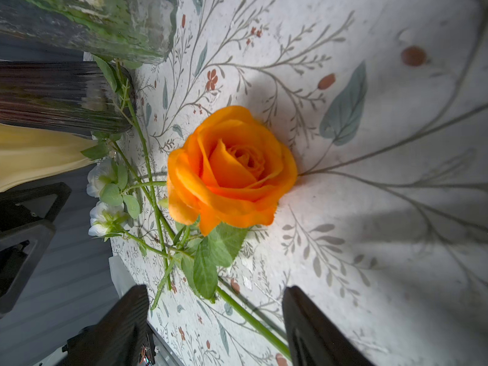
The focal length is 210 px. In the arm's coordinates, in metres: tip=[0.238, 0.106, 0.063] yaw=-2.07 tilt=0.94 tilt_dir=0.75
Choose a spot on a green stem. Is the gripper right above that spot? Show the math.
Green stem: pixel (247, 315)
Spot straight below the gripper: (291, 253)
Offset right in the image ~ -0.030 m
Offset up in the image ~ -0.063 m
Image right, in the arm's axes = (cos(yaw), sin(yaw)) = (cos(-2.07), sin(-2.07)) = (-0.479, -0.878)
Image up, in the arm's axes = (-sin(yaw), cos(yaw)) = (0.878, -0.479)
Move = offset right * image right + offset up * image up = -0.030 * (-0.479, -0.878) + (-0.063) * (0.878, -0.479) = (-0.041, 0.057) m
Goal = tip + move = (0.238, 0.106) + (-0.041, 0.057) = (0.197, 0.163) m
Length of the move = sqrt((-0.041)**2 + 0.057**2) = 0.070 m
Lined up (within 0.02 m)? 0.070 >= 0.02, so no
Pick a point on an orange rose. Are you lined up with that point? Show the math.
Orange rose: pixel (232, 168)
Spot straight below the gripper: (291, 253)
Offset right in the image ~ -0.012 m
Offset up in the image ~ 0.053 m
Image right, in the arm's axes = (cos(yaw), sin(yaw)) = (cos(-2.07), sin(-2.07)) = (-0.479, -0.878)
Image up, in the arm's axes = (-sin(yaw), cos(yaw)) = (0.878, -0.479)
Move = offset right * image right + offset up * image up = -0.012 * (-0.479, -0.878) + 0.053 * (0.878, -0.479) = (0.052, -0.015) m
Goal = tip + move = (0.238, 0.106) + (0.052, -0.015) = (0.290, 0.091) m
Length of the move = sqrt(0.052**2 + (-0.015)**2) = 0.054 m
Lined up (within 0.02 m)? 0.054 >= 0.02, so no
